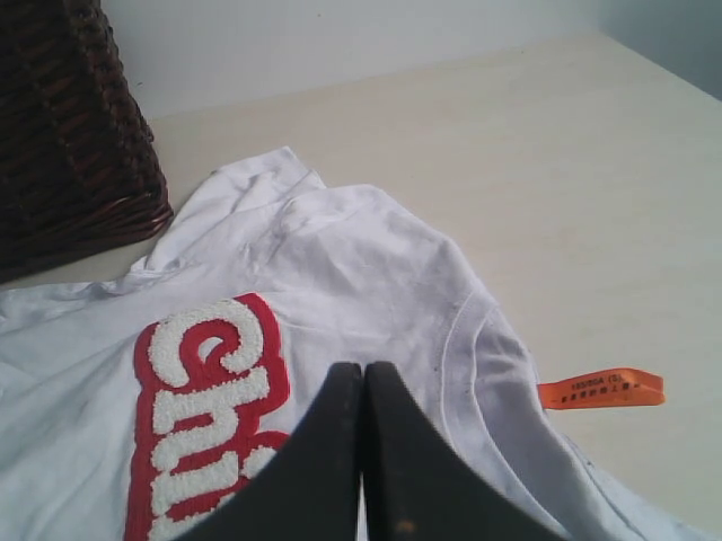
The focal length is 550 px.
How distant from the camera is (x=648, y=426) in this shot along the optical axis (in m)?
0.279

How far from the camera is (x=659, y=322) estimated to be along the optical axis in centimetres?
32.8

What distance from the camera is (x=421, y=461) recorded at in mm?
79

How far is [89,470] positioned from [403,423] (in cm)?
25.5

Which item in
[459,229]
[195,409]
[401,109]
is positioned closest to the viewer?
[195,409]

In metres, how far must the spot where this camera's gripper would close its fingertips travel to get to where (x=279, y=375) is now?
0.203

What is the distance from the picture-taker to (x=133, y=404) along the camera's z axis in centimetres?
30.9

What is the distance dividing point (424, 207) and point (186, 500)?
269 millimetres

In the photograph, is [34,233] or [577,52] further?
[577,52]

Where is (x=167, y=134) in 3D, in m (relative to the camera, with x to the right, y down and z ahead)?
(-0.206, -0.122, 0.600)

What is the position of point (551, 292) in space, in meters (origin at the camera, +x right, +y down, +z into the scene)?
(0.122, 0.028, 0.356)

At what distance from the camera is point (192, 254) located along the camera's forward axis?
0.426 m

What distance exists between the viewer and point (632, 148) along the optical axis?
1.560 feet

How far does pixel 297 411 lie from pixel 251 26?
0.448 m

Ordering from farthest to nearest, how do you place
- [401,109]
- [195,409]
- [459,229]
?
[401,109] > [459,229] > [195,409]

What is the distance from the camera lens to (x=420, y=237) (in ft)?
1.267

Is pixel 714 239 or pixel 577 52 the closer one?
pixel 714 239

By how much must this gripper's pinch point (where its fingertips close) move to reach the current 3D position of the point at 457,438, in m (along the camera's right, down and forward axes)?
(0.049, 0.062, 0.155)

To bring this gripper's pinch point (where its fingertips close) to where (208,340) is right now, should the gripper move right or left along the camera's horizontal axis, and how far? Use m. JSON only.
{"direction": "left", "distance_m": 0.090}

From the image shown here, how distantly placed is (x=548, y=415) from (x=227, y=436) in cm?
16.7

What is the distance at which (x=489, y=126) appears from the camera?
534 millimetres

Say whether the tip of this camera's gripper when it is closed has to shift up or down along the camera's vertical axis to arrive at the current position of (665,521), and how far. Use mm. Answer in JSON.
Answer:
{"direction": "down", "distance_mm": 87}

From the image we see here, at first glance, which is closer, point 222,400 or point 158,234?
point 222,400

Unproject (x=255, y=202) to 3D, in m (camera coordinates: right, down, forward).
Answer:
(-0.088, -0.039, 0.472)

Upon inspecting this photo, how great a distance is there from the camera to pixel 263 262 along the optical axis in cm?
40.4

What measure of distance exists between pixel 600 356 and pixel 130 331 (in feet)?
0.941

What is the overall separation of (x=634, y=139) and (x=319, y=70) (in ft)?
1.122
